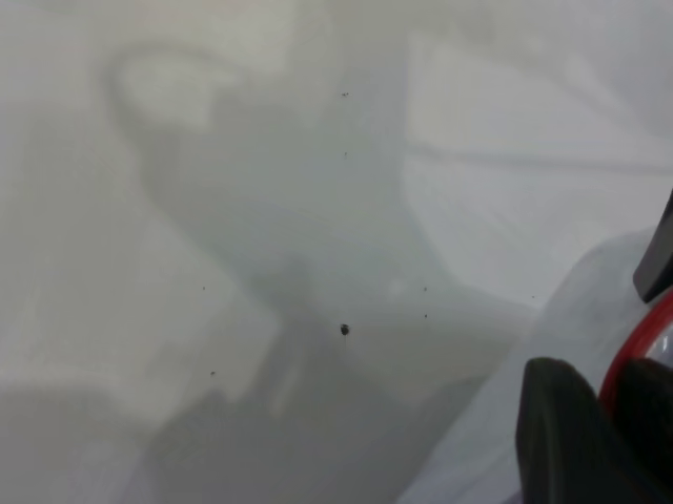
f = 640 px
Taking depth into account, the spot at pixel (107,193) and the spot at pixel (280,315) are 8.6cm apart.
The distance between the lens and the spot at pixel (640,135) is 41.6cm.
Of the spot at pixel (400,72) and the spot at pixel (107,193), the one farther from the camera is the spot at pixel (400,72).
Depth-wise, the spot at pixel (617,127) exceeds the spot at pixel (280,315) by 13.0cm.
